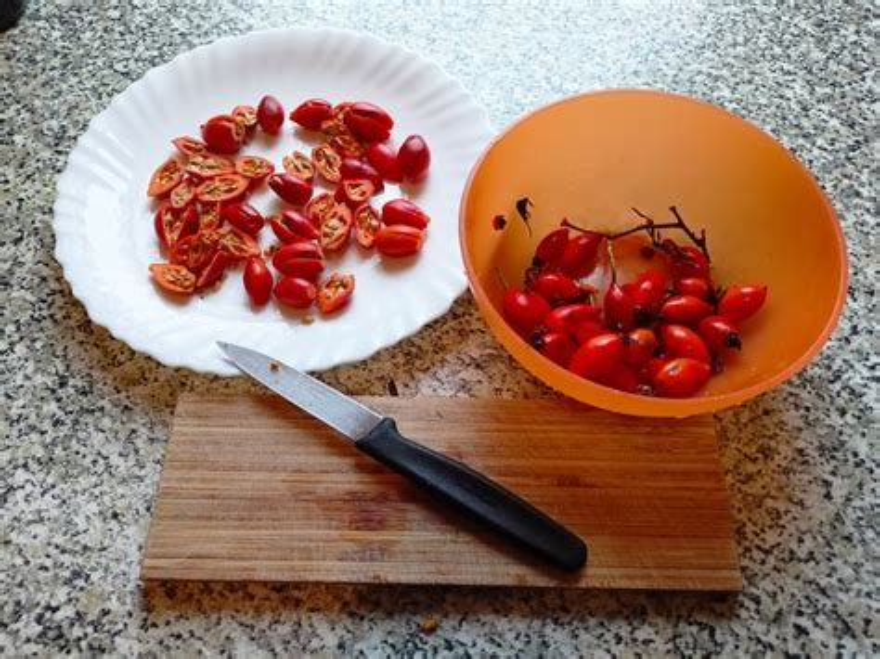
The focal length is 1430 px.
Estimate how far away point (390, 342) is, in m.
0.703
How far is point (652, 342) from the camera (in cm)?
68.2
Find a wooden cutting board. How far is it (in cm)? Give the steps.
Location: (403, 535)
Endpoints: (158, 496), (726, 502)
Apparent span = √((726 - 158)² + (502 - 496)²) = 568 px
Physical span ≈ 25.9 cm
Depth = focal length · physical span / apparent span = 1430 · 25.9 / 568 = 65.2 cm
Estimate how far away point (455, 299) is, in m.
0.733
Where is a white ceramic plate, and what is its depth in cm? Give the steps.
Location: (214, 90)
Endpoints: (58, 253), (489, 138)
Apparent span = √((489 - 58)² + (253 - 138)²) = 446 px
Physical span ≈ 24.1 cm
Depth = focal length · physical span / apparent span = 1430 · 24.1 / 446 = 77.3 cm
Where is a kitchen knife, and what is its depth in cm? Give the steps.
Location: (418, 461)
Endpoints: (218, 342), (582, 561)
Apparent span = √((582 - 218)² + (561 - 342)²) = 425 px
Physical span ≈ 19.1 cm
Depth = focal length · physical span / apparent span = 1430 · 19.1 / 425 = 64.3 cm
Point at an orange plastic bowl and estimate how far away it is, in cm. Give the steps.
Location: (658, 177)
Endpoints: (479, 162), (843, 288)
Apparent span = √((843 - 479)² + (288 - 162)²) = 385 px
Physical span ≈ 19.8 cm
Depth = focal length · physical span / apparent span = 1430 · 19.8 / 385 = 73.5 cm
